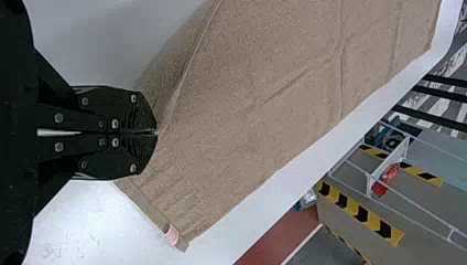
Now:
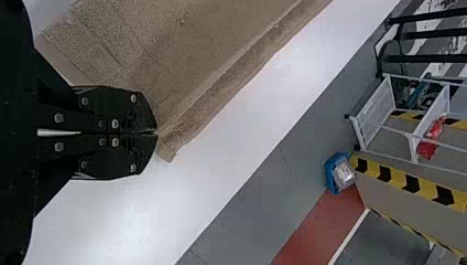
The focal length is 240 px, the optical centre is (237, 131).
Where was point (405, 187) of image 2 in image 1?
[356, 216]
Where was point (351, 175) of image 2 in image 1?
[314, 196]
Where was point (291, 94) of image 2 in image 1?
[284, 198]
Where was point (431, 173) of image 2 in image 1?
[378, 209]
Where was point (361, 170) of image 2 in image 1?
[323, 193]
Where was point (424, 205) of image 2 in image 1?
[368, 234]
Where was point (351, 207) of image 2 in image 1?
[308, 221]
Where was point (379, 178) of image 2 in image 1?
[337, 203]
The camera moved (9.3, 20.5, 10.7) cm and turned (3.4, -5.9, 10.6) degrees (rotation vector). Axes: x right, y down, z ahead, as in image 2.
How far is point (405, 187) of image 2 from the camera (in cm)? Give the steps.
Match in image 1: (356, 216)
Lens distortion: small
Corrected for the turn = (356, 216) rotated by (-3.4, 5.9, -10.6) degrees = (408, 210)
Parallax in y = 210 − 187 = 23 px
Pixels from centre = 210 − 131 = 79 px
Depth = (focal length × move down − pixels from centre × move ahead) / parallax = (240 × 20.5 − 79 × 10.7) / 23 = (4920 − 845.3) / 23 = 4074.7 / 23 = 177.2 cm
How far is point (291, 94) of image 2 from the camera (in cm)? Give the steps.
Match in image 1: (284, 198)
Lens distortion: small
Corrected for the turn = (284, 198) rotated by (-3.4, 5.9, -10.6) degrees = (325, 203)
Parallax in y = 203 − 94 = 109 px
Pixels from centre = 203 − 131 = 72 px
Depth = (focal length × move down − pixels from centre × move ahead) / parallax = (240 × 20.5 − 72 × 10.7) / 109 = (4920 − 770.4) / 109 = 4149.6 / 109 = 38.1 cm
